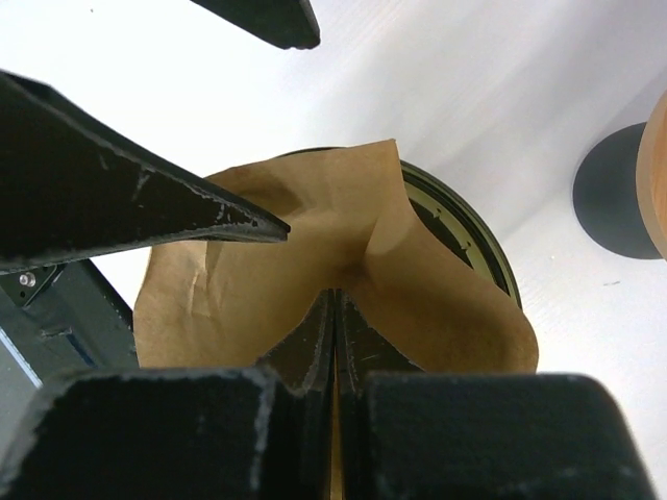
Estimate the distance between the camera and pixel (302, 142).
Pixel (302, 142) sits about 331 mm away.

What's the camera-distance offset of pixel (510, 181) beyond pixel (237, 311)?
160 mm, approximately.

What's the depth to pixel (260, 224)?
104 mm, roughly.

Tell me which of pixel (322, 61) and pixel (257, 480) sits nearer to the lens.
Pixel (257, 480) is nearer the lens.

How far is pixel (302, 142) to pixel (260, 224)?
Around 242 mm, point to point.

Roughly how far is pixel (257, 480) from pixel (343, 152) in the actual scene?
About 104 mm, straight-line.

Pixel (343, 152) is how far from the camera?
Looks like 123 mm.

